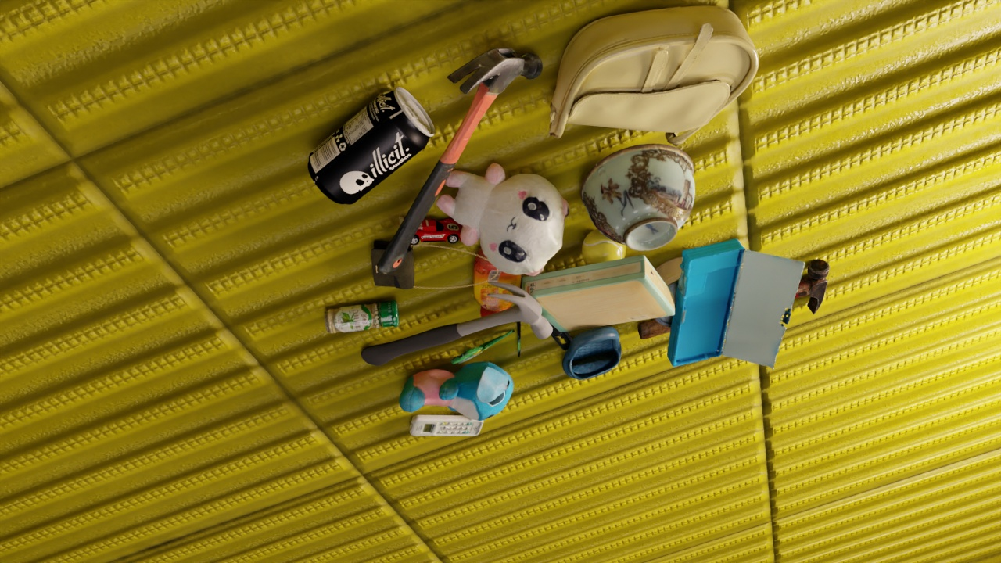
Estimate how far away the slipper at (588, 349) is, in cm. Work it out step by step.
Opposite edges: (564, 355), (621, 355)
Real size parallel to the image plane ≈ 9.6 cm
Apparent size = 621 - 564 = 57 px
Focal length ≈ 720 px
Distance from the camera = focal length · real size / apparent size = 720 · 9.6 / 57 = 121.3 cm
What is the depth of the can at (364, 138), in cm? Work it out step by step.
Opposite edges: (317, 187), (421, 105)
Real size parallel to the image plane ≈ 16.0 cm
Apparent size = √((421 - 317)² + (187 - 105)²) = 132 px
Distance from the camera = focal length · real size / apparent size = 720 · 16.0 / 132 = 87.3 cm
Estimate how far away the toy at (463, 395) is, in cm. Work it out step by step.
Opposite edges: (405, 383), (512, 395)
Real size parallel to the image plane ≈ 18.2 cm
Apparent size = √((512 - 405)² + (395 - 383)²) = 108 px
Distance from the camera = focal length · real size / apparent size = 720 · 18.2 / 108 = 121.3 cm
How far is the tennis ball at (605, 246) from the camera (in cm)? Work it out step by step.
Opposite edges: (581, 248), (626, 248)
Real size parallel to the image plane ≈ 6.6 cm
Apparent size = 626 - 581 = 45 px
Distance from the camera = focal length · real size / apparent size = 720 · 6.6 / 45 = 105.6 cm
